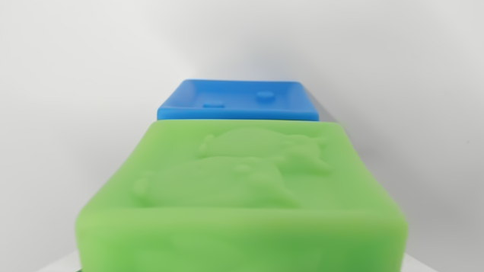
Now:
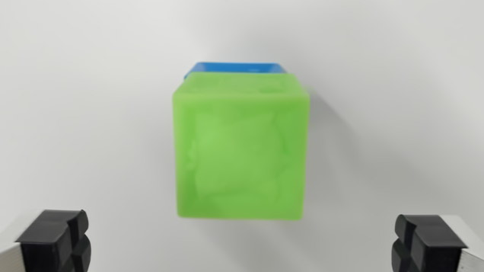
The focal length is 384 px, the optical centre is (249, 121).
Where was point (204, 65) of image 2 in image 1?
[193, 84]
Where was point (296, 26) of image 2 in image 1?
[326, 29]
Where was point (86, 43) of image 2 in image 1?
[26, 55]
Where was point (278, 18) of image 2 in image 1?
[301, 18]
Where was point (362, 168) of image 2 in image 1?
[414, 225]
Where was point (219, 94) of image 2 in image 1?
[206, 167]
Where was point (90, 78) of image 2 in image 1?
[33, 103]
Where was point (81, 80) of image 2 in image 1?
[21, 106]
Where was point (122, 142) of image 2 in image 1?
[82, 189]
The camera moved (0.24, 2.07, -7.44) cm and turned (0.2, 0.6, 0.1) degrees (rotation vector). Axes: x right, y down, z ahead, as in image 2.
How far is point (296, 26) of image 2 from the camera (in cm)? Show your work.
In image 1: (326, 29)
Lens distortion: small
Corrected for the turn = (326, 29) rotated by (-0.2, -0.6, -0.1) degrees = (322, 30)
Disparity in x = 322 - 296 = 26 px
Pixels from centre = 322 - 249 = 73 px
Depth = (focal length * move right - pixels from centre * move ahead) / disparity = (384 * 0.24 - 73 * (-7.44)) / 26 = (92.16 - (-543.12)) / 26 = 635.28 / 26 = 24.4 cm
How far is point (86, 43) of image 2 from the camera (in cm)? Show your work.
In image 1: (26, 55)
Lens distortion: small
Corrected for the turn = (26, 55) rotated by (-0.2, -0.6, -0.1) degrees = (21, 56)
Disparity in x = 21 - 86 = -65 px
Pixels from centre = 21 - 249 = -228 px
Depth = (focal length * move right - pixels from centre * move ahead) / disparity = (384 * 0.24 - (-228) * (-7.44)) / (-65) = (92.16 - 1696.32) / (-65) = -1604.16 / (-65) = 24.7 cm
